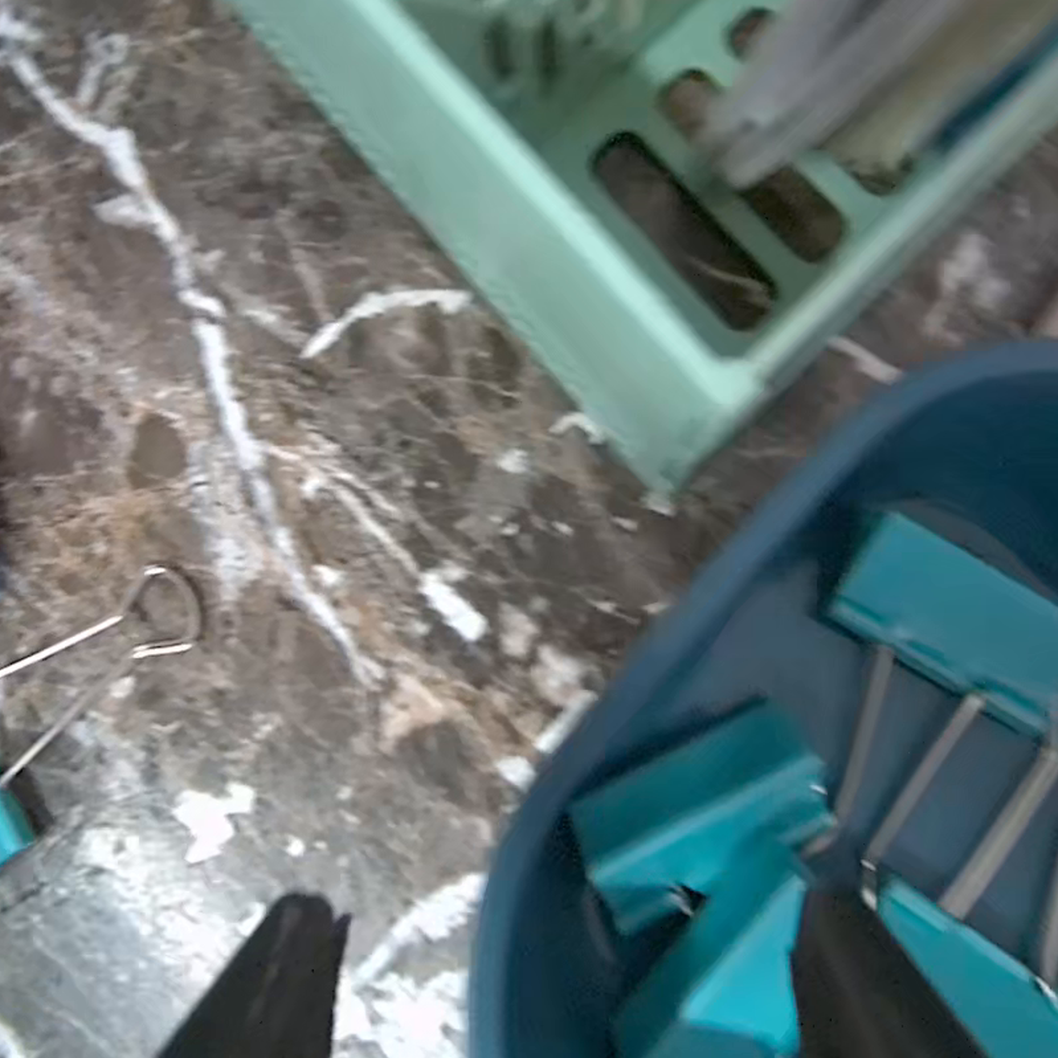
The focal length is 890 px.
<question>At what distance from the camera does the blue clip at x=664, y=824 appear (m)? Leave out the unit.</question>
<answer>0.179</answer>
<question>Along its longest axis, how long is the blue clip at x=664, y=824 (m)? Leave out the unit.</question>
<answer>0.050</answer>
